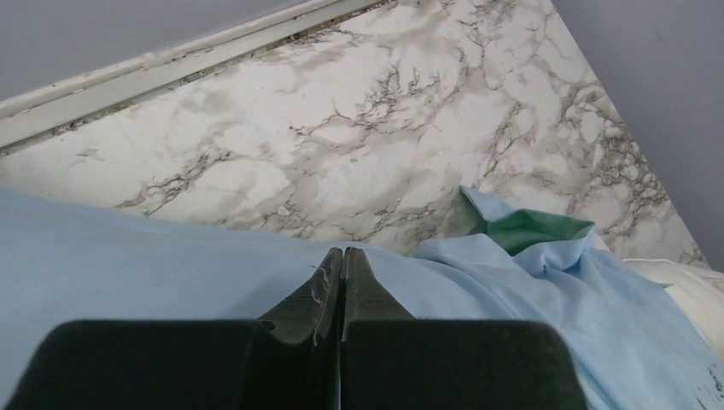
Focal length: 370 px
Q: is the surface at (633, 75) further away than 1000 millimeters from cam
True or false?
A: False.
Q: What's the distance from my viewpoint to the surface at (86, 199)? (in mm)
A: Looks like 291 millimeters.
Q: How far back from the lens is the surface at (391, 137)? (in mm)
A: I'd say 404 millimeters.
Q: Compute the norm of the vector from the surface at (633, 75) to the surface at (446, 152). (in mm)
A: The distance is about 344 millimeters.
